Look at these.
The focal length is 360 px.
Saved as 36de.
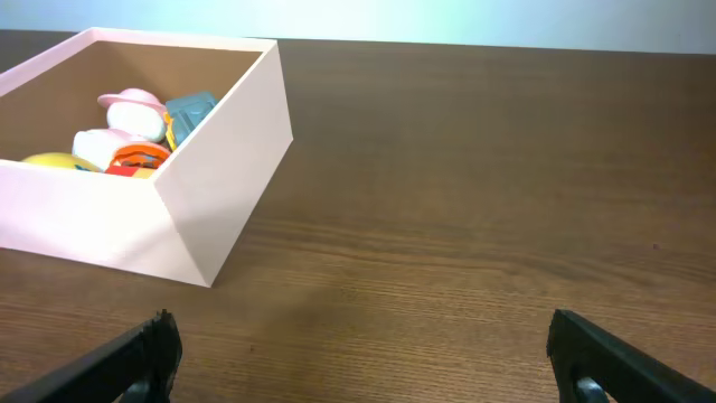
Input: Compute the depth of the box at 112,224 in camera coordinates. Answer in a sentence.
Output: The box at 112,224 lies at roughly 22.1 cm from the camera.
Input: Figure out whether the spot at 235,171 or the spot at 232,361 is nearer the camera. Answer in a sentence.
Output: Comparing the spot at 232,361 and the spot at 235,171, the smaller distance from the camera belongs to the spot at 232,361.
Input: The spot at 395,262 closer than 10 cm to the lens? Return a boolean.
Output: False
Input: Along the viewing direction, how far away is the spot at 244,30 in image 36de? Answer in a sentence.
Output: The spot at 244,30 in image 36de appears at a camera distance of 58.7 cm.
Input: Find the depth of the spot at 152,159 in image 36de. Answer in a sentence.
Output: The estimated depth of the spot at 152,159 in image 36de from the camera is 29.7 cm.
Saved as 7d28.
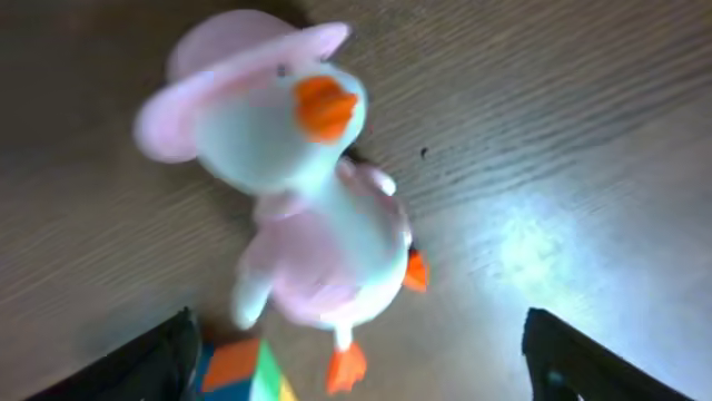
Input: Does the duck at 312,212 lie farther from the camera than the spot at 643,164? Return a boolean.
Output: False
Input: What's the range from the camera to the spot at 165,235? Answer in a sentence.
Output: The distance from the camera to the spot at 165,235 is 15.0 cm.
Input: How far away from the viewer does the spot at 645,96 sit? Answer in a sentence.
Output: From the lens, the spot at 645,96 is about 15.0 cm away.
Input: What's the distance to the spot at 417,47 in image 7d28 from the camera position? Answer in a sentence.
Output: The camera is separated from the spot at 417,47 in image 7d28 by 13.5 cm.
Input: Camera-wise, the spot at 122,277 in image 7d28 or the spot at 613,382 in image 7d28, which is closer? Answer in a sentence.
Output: Between the spot at 122,277 in image 7d28 and the spot at 613,382 in image 7d28, the one more in the foreground is the spot at 613,382 in image 7d28.
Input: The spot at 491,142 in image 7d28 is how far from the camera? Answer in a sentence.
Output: The spot at 491,142 in image 7d28 lies at roughly 15.0 cm from the camera.
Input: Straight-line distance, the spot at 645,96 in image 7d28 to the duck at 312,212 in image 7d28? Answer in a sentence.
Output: Measured in 3D, the distance from the spot at 645,96 in image 7d28 to the duck at 312,212 in image 7d28 is 15.0 cm.
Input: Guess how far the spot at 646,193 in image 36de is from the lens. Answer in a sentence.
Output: The distance from the camera to the spot at 646,193 in image 36de is 32.6 cm.
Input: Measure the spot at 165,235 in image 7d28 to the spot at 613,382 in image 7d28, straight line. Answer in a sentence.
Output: From the spot at 165,235 in image 7d28 to the spot at 613,382 in image 7d28 it is 15.3 cm.
